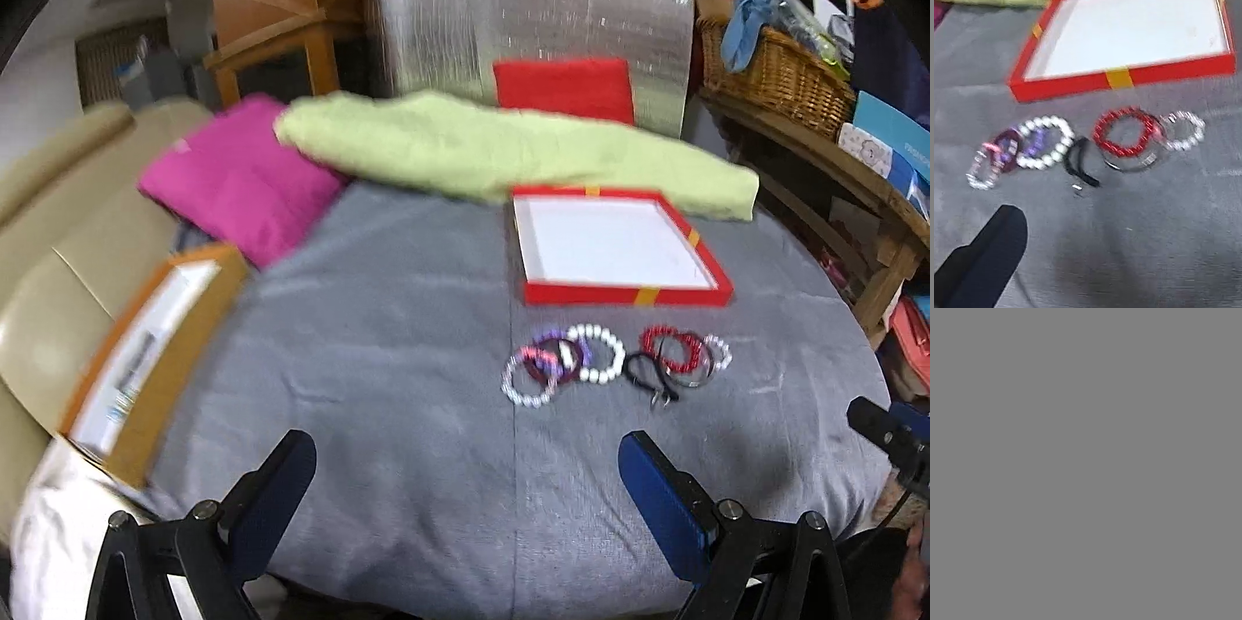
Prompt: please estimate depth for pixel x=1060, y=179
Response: approx. 13.6 inches

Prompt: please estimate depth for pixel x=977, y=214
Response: approx. 13.9 inches

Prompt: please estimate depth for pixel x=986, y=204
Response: approx. 14.0 inches

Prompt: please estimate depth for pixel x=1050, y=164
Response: approx. 14.1 inches

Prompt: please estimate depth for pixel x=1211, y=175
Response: approx. 11.6 inches

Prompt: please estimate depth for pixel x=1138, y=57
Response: approx. 16.7 inches

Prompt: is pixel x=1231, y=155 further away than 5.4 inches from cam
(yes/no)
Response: yes

